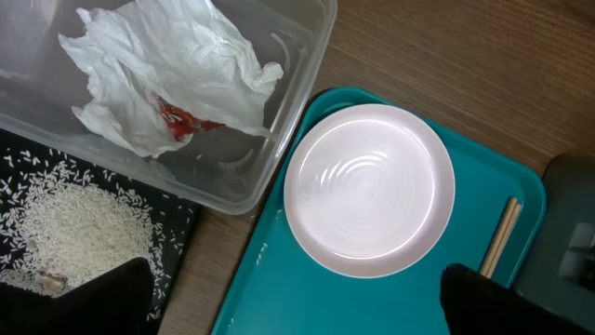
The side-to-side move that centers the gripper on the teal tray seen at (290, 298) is 0.4 inches to the left.
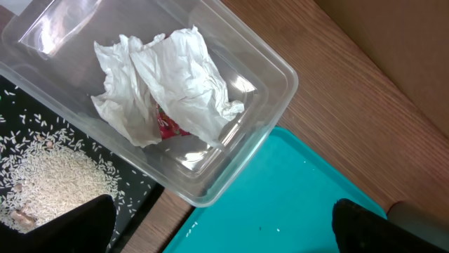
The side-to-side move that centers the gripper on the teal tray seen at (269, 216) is 2.7 inches to the right.
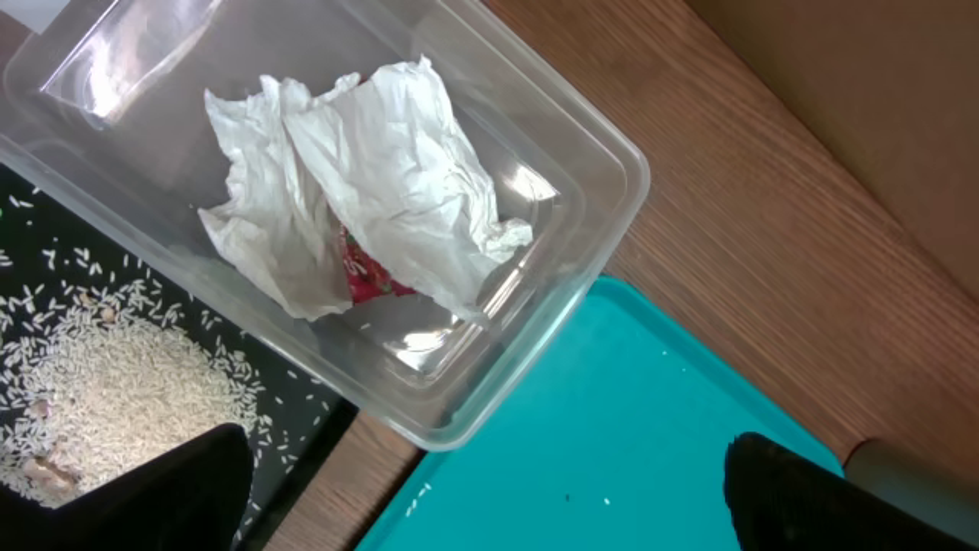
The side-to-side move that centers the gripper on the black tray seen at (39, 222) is 10.6 inches to the left.
